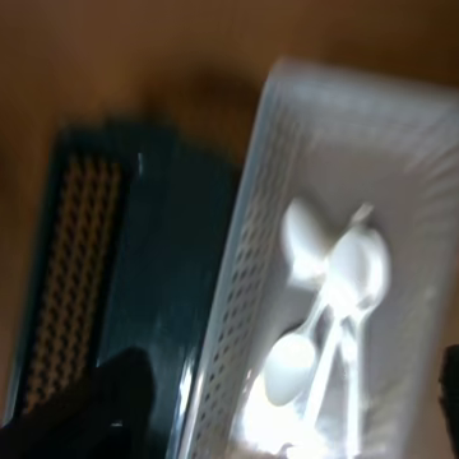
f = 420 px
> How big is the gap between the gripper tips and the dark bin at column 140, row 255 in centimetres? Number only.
28.9
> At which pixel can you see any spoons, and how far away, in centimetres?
column 330, row 300, 33.4 centimeters
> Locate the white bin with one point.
column 454, row 218
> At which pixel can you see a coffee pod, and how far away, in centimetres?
coffee pod not visible
